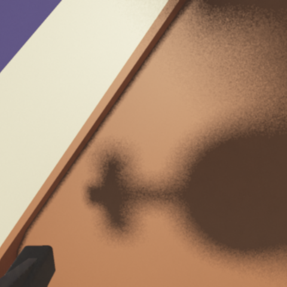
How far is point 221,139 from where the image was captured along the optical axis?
0.509ft

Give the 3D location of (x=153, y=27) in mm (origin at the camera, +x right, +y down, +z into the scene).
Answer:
(3, -36, 125)

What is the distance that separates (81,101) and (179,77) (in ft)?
0.136

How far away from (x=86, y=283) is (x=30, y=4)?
0.123 meters

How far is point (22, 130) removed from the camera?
172mm

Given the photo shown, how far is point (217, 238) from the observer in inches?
6.66

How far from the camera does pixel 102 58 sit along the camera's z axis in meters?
0.157

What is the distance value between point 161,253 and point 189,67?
0.270 feet

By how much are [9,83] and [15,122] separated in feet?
0.053

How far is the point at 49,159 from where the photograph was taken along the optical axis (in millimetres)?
174

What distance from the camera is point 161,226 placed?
17.2cm

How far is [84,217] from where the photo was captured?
0.580 ft

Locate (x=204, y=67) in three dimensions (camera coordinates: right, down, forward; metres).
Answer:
(0.023, -0.028, 0.148)

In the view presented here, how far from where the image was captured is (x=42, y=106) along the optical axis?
0.167 metres

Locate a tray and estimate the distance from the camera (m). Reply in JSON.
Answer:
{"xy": [247, 151], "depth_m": 0.155}
